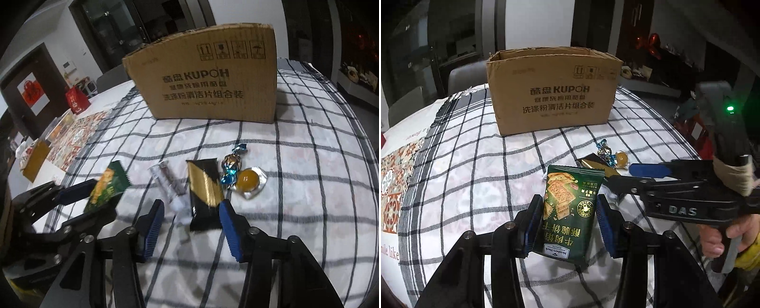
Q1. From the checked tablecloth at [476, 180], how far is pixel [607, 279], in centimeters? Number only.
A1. 23.4

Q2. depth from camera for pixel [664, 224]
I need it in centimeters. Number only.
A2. 17.1

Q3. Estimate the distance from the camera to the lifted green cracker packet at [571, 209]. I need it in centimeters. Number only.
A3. 11.2

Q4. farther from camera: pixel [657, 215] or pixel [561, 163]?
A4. pixel [561, 163]

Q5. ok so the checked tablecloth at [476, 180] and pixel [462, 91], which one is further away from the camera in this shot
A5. pixel [462, 91]

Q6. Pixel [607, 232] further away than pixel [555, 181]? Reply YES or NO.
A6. NO.

